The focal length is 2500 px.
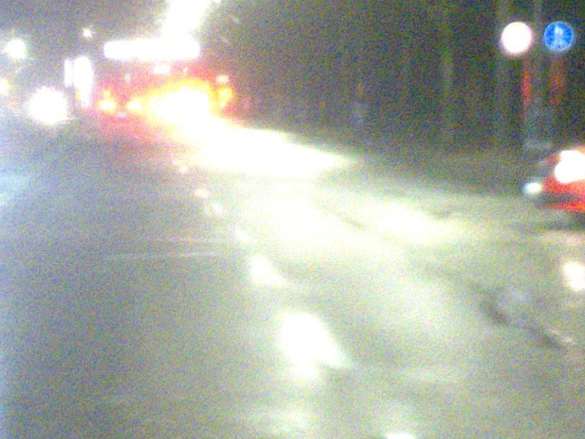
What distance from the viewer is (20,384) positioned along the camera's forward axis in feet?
44.8

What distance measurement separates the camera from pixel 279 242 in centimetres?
2522

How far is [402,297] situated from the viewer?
746 inches

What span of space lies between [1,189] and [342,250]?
1907 centimetres

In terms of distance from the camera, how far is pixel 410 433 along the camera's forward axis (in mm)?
11880

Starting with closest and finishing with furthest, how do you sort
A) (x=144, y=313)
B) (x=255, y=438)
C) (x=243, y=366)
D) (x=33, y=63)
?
(x=255, y=438) < (x=243, y=366) < (x=144, y=313) < (x=33, y=63)

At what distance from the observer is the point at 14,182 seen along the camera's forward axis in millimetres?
42134

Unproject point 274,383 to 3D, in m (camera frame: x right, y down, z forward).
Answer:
(-0.10, 0.90, 13.93)

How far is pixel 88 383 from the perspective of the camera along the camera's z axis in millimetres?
13541

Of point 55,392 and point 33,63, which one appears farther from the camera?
point 33,63

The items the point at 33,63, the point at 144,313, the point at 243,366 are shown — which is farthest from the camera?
the point at 33,63

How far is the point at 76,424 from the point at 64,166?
30502 millimetres

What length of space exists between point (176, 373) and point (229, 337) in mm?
2236

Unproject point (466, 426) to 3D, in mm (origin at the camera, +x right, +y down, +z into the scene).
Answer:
(831, 989, 12106)

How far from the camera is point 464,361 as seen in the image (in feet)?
48.8

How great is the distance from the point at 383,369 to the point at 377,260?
8.56 m

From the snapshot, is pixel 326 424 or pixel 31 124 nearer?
pixel 326 424

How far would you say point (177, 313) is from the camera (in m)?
17.9

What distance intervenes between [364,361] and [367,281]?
595 centimetres

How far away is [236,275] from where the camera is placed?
21.4 metres

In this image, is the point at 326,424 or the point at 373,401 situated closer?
the point at 326,424

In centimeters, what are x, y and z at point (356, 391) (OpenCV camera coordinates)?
(34, 91, 1341)

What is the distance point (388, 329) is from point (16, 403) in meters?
4.61
